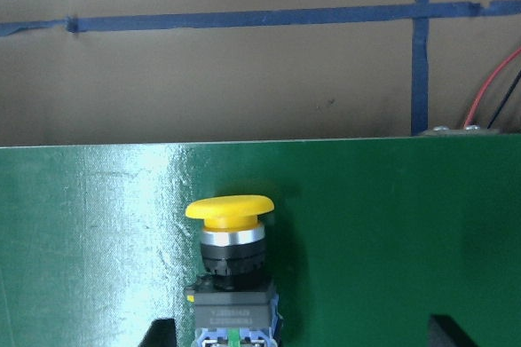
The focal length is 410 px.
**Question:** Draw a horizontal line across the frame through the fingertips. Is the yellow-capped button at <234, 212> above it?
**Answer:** Yes.

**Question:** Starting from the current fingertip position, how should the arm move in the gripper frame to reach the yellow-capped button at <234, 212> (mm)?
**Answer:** 27 millimeters to the left, then 41 millimeters up, then 21 millimeters forward.

